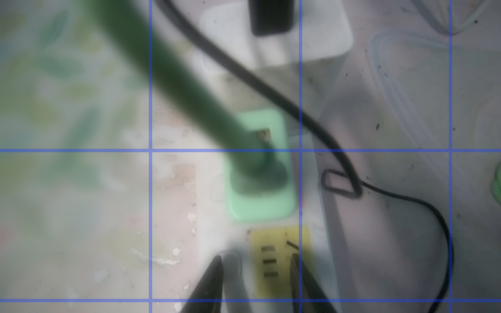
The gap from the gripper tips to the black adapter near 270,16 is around 0.103 meters.
